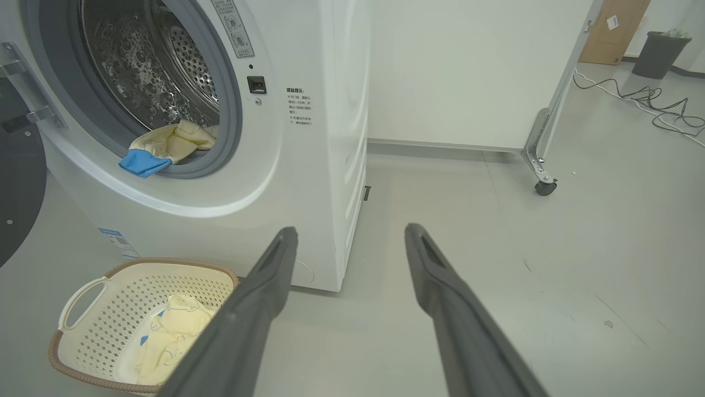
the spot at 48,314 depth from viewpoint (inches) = 23.7
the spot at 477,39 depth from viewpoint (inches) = 31.6
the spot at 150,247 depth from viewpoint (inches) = 24.8
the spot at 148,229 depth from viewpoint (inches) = 23.0
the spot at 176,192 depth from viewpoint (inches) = 20.4
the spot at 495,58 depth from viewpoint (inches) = 32.7
